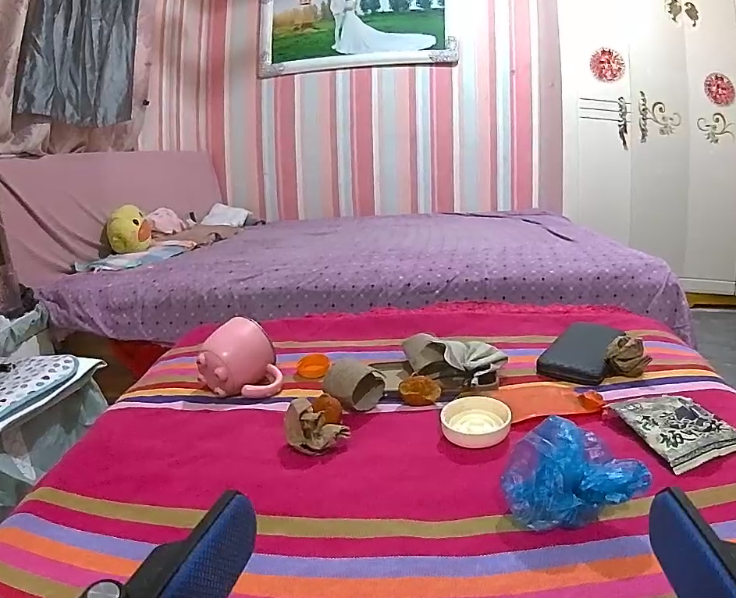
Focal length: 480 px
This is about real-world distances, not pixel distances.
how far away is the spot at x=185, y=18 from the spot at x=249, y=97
0.80 metres

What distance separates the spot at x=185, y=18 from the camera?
2.79 metres

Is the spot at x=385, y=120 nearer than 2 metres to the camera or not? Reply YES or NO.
NO

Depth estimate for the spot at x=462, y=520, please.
0.30 metres

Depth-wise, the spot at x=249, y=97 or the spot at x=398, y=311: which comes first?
the spot at x=398, y=311

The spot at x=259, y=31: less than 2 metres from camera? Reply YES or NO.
NO

